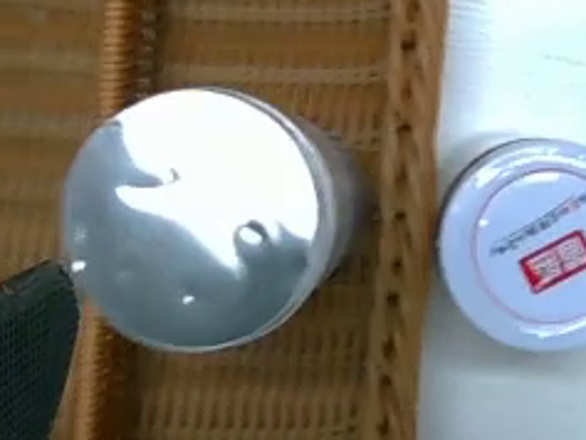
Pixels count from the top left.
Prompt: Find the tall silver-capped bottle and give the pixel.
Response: (203, 216)

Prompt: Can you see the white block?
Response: No

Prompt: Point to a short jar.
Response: (542, 241)

